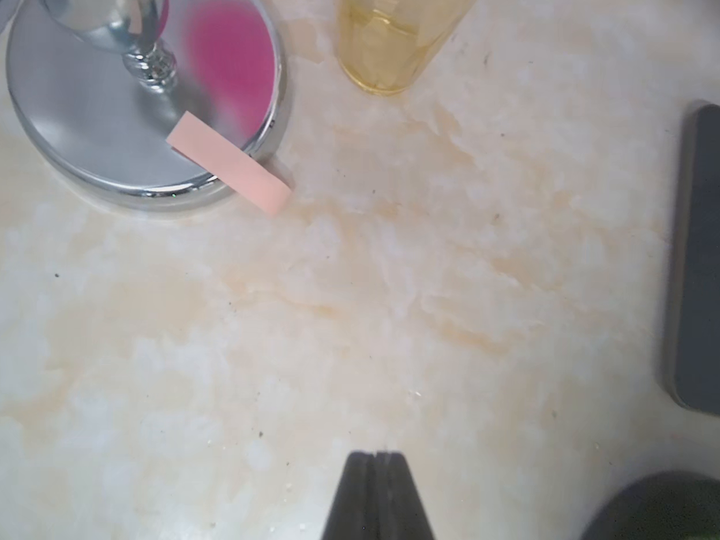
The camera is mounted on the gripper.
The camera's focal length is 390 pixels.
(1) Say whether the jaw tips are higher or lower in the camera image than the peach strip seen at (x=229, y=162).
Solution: Lower.
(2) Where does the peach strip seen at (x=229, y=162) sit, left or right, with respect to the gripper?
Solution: Left.
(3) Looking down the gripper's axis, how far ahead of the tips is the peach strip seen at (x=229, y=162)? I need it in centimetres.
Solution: 14.6 cm.
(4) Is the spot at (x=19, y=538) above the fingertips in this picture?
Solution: No.
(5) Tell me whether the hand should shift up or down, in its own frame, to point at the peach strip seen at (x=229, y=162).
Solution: Up.
